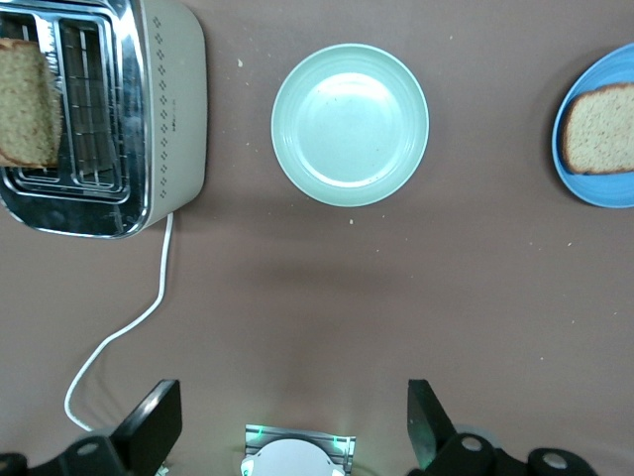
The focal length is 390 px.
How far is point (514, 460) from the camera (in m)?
0.10
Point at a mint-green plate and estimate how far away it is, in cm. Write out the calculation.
Pixel: (351, 118)
Edge pixels: (350, 44), (350, 205)
Span in the image = 205 − 44 = 161 px
Physical span ≈ 19.8 cm
Distance from the camera = focal length × physical span ÷ span in the image = 390 × 19.8 ÷ 161 = 48.0 cm
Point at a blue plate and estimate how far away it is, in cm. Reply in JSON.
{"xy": [610, 190], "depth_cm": 50.5}
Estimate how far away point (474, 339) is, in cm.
60.3
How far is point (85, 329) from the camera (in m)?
0.63
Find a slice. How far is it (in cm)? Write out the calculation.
Pixel: (30, 98)
Edge pixels: (30, 42), (30, 167)
Span in the image = 167 − 42 = 125 px
Physical span ≈ 10.6 cm
Distance from the camera = focal length × physical span ÷ span in the image = 390 × 10.6 ÷ 125 = 33.1 cm
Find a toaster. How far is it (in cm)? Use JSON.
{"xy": [126, 59], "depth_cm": 32.3}
